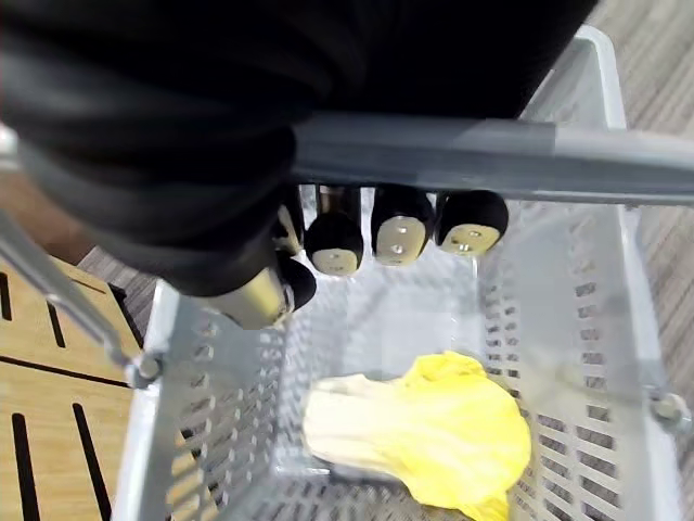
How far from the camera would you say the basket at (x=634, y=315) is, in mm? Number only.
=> 166
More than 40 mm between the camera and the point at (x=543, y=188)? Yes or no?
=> yes
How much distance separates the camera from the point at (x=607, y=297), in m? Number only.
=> 0.182
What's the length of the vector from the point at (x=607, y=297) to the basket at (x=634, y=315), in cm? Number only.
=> 1.8
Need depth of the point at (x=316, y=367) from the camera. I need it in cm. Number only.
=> 34.0
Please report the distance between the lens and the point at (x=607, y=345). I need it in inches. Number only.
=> 7.1
